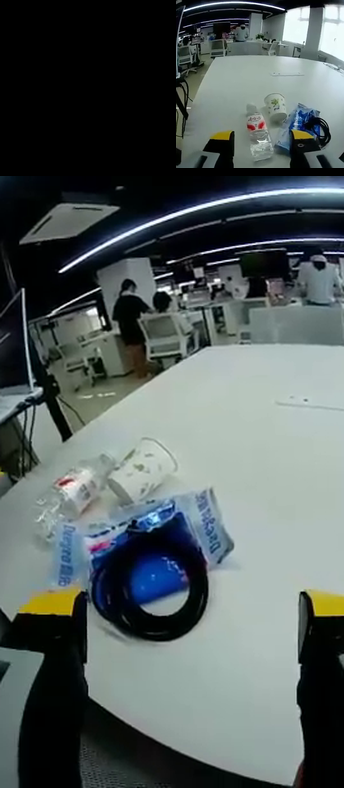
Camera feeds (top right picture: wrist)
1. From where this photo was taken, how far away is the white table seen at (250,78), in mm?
542 mm.
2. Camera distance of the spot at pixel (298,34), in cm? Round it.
Roughly 327 cm from the viewpoint.
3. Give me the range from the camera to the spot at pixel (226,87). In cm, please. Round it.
The spot at pixel (226,87) sits about 44 cm away.
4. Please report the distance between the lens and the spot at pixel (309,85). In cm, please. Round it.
The depth is 53 cm.
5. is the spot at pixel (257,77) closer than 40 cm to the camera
no
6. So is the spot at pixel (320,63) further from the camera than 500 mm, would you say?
yes
